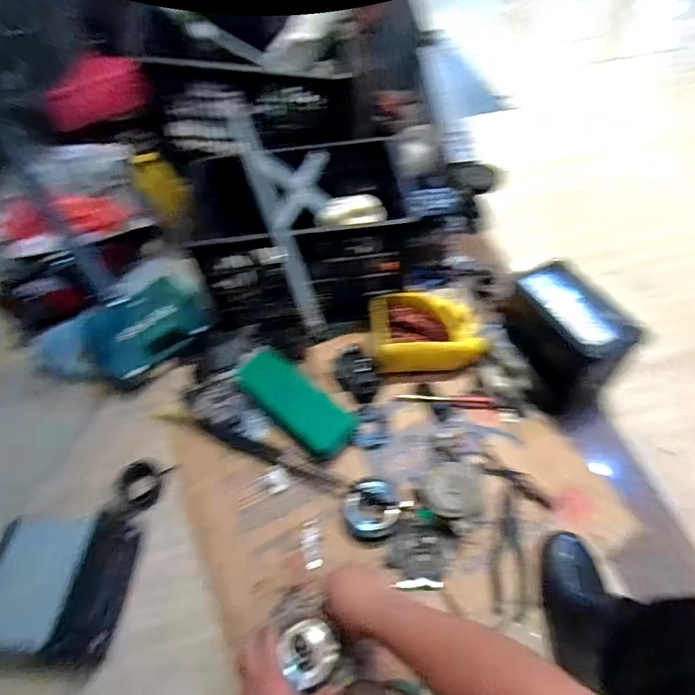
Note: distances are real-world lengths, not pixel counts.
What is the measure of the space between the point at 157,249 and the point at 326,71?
733mm

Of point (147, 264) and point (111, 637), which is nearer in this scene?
point (111, 637)

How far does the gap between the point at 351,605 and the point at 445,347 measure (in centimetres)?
50.5

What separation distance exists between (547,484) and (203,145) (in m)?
1.18

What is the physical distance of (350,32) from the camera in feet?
3.70

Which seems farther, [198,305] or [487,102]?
[487,102]

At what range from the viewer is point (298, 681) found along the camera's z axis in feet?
1.68

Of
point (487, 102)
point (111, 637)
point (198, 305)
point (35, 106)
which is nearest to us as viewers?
point (111, 637)

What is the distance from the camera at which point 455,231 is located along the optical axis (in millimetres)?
1133

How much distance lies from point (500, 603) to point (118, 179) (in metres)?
1.51

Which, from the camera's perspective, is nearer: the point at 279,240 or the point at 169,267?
the point at 279,240

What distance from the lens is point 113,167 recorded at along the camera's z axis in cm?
139.1

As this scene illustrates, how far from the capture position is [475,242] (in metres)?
1.17

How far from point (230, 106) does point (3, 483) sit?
1.10m

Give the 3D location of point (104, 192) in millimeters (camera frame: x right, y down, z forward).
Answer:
(-731, -467, 1304)

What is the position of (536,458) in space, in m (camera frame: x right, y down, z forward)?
(0.362, 0.213, 0.831)

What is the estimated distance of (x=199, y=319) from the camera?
3.420 ft

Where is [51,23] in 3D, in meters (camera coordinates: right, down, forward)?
(-0.855, -0.935, 1.253)

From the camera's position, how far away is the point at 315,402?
3.002ft

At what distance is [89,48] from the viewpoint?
132.9 cm

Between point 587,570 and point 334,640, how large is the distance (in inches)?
15.86

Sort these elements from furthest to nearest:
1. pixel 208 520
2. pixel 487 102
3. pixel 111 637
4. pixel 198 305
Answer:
pixel 487 102 > pixel 198 305 > pixel 208 520 > pixel 111 637

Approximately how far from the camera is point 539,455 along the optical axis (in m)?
0.83
